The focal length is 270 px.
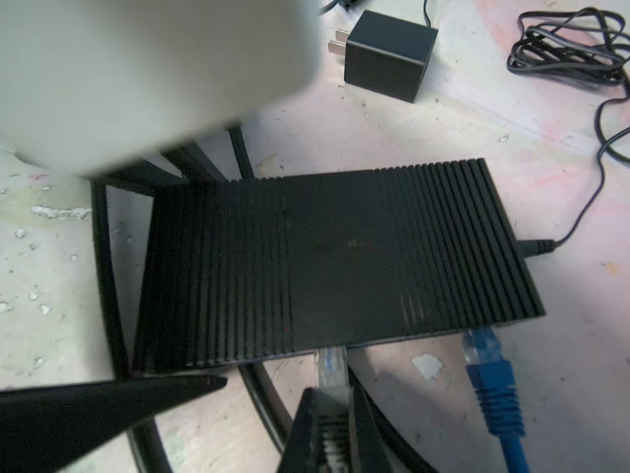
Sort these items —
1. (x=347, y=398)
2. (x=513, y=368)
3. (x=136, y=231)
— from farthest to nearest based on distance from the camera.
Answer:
(x=136, y=231)
(x=513, y=368)
(x=347, y=398)

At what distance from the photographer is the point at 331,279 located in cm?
9.6

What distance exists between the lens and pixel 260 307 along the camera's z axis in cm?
9.1

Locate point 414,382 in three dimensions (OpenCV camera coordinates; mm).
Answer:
(42, 58, 107)

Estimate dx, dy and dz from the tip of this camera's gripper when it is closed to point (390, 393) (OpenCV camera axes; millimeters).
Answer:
(27, 6, 14)

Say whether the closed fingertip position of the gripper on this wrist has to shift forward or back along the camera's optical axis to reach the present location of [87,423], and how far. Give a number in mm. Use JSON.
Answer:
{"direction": "back", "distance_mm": 36}

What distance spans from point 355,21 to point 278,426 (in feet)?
0.84

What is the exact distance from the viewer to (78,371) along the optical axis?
117 mm

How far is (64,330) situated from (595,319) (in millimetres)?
242

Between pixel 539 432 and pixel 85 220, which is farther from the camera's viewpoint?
pixel 85 220

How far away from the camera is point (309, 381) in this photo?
4.33 inches

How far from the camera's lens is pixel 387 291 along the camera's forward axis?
9.3 centimetres

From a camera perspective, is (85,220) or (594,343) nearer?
(594,343)

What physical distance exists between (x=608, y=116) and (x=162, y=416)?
29.3cm

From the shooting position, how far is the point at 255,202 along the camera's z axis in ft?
0.36

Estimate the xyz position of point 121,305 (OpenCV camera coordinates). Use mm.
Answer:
(-89, 30, 127)

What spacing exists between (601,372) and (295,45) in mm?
164

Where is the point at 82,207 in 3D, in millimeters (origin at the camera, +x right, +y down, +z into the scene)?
(-125, -14, 151)

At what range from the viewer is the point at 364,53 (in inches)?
6.35

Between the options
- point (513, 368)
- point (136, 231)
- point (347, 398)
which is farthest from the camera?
point (136, 231)

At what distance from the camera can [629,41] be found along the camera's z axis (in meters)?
0.19

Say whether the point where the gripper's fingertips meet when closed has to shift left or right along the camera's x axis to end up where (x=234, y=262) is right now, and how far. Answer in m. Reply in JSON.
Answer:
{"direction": "left", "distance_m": 0.034}

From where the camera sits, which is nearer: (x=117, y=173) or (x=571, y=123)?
(x=117, y=173)

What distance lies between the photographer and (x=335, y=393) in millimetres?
87

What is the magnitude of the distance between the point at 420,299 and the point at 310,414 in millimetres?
50

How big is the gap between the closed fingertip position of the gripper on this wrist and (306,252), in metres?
0.05

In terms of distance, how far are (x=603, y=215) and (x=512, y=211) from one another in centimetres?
4.9
